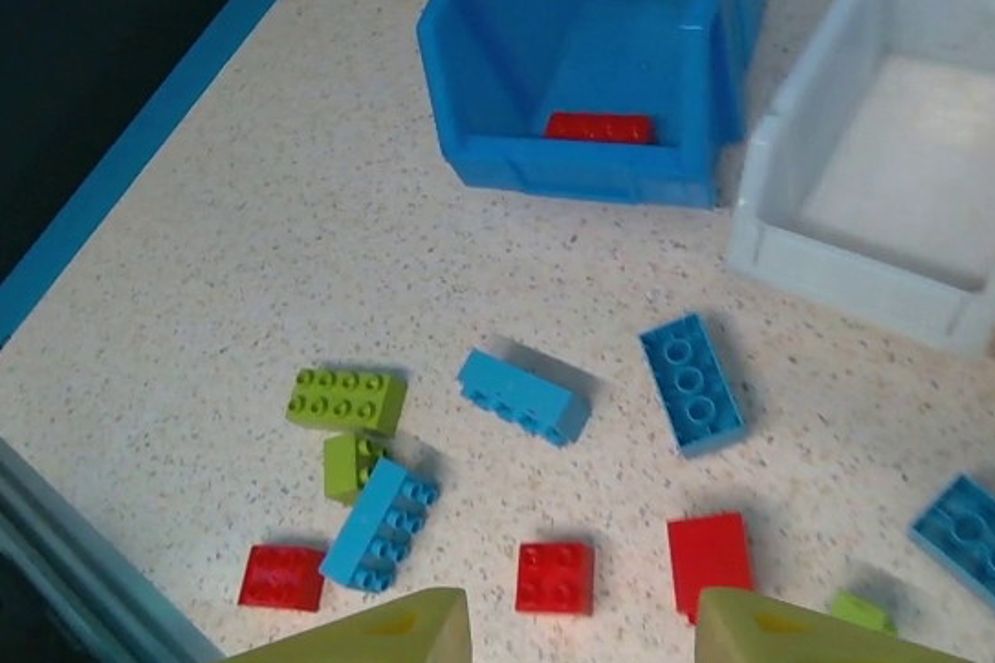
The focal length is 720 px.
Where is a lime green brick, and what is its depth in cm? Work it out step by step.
Location: (330, 400)
Opposite edges: (292, 394), (402, 407)
Apparent size = sqrt((402 - 292)^2 + (407 - 394)^2) = 111 px
True size: about 6.5 cm
Distance from the camera = focal length * true size / apparent size = 720 * 6.5 / 111 = 42.2 cm
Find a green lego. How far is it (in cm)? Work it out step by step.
Location: (350, 455)
Opposite edges: (325, 493), (363, 435)
Apparent size = sqrt((363 - 325)^2 + (493 - 435)^2) = 69 px
True size: about 3.5 cm
Distance from the camera = focal length * true size / apparent size = 720 * 3.5 / 69 = 36.5 cm
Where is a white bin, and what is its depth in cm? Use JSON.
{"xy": [907, 180], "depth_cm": 36.5}
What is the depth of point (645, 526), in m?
0.341
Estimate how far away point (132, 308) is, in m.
0.519
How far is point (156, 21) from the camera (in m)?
0.623
